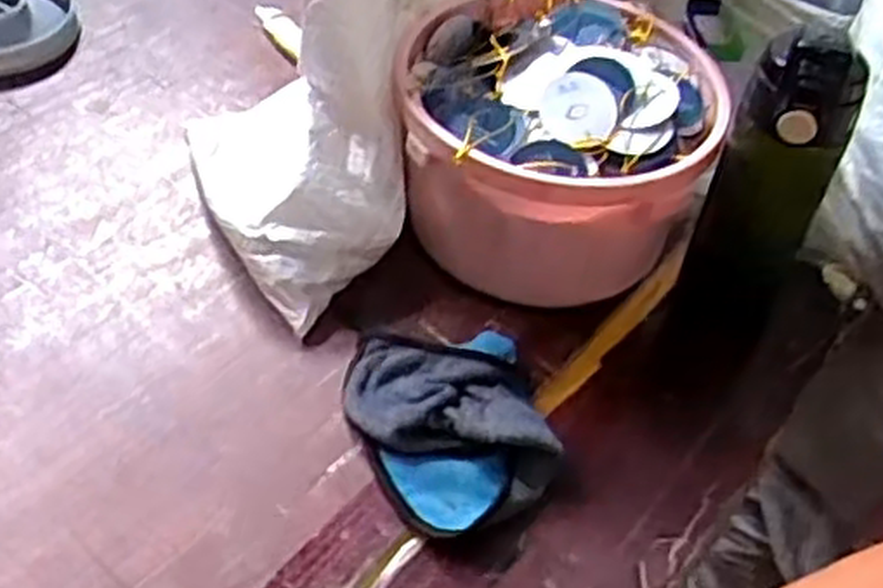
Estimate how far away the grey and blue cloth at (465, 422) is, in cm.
59.0
